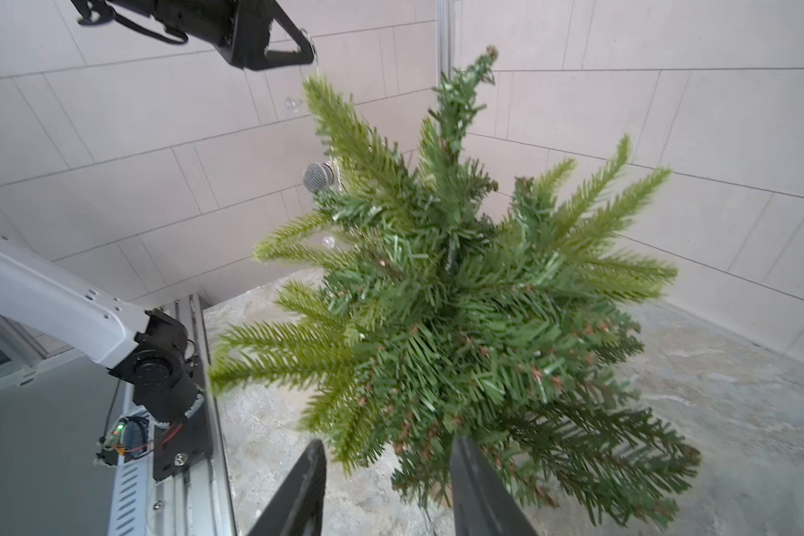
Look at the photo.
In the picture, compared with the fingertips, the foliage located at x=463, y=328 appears higher.
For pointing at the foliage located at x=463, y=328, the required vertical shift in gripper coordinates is down.
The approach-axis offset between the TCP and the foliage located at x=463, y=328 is 8.8 centimeters.
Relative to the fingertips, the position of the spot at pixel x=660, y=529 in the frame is lower.
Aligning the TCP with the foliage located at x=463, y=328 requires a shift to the right.
